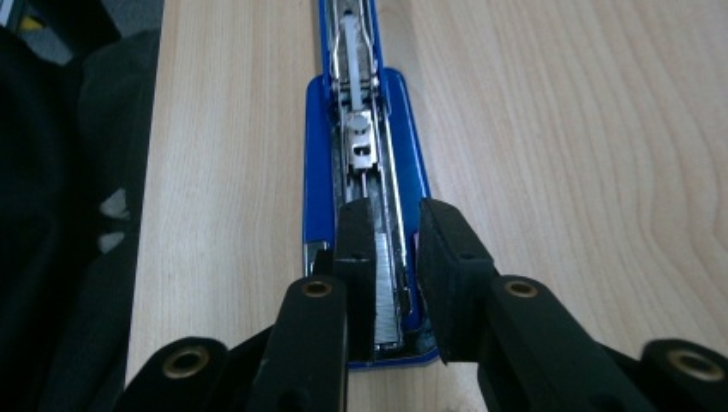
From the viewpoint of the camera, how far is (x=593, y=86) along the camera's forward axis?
18.3 centimetres

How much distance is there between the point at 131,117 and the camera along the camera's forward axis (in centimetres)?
27.3

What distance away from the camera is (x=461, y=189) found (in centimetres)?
16.9

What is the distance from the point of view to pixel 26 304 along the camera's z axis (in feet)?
0.633

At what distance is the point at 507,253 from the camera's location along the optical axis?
15.9 centimetres

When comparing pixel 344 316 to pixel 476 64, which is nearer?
pixel 344 316

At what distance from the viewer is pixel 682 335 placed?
144mm

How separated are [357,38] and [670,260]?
161 mm

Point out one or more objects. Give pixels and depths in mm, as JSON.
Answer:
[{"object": "dark sleeve", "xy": [69, 172], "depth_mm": 219}, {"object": "stapler", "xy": [366, 172], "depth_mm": 144}]

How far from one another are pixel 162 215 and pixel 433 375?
0.139 m

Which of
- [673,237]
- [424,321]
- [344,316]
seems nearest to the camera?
[344,316]

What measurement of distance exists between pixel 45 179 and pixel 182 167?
0.096 m

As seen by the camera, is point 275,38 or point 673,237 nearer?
point 673,237

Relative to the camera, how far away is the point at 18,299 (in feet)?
0.628

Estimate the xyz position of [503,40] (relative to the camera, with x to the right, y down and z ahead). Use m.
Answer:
(0.074, -0.087, 0.195)

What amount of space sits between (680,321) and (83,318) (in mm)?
305

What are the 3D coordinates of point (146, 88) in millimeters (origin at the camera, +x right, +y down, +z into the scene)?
(-161, -87, 276)

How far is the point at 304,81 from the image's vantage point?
0.636 ft
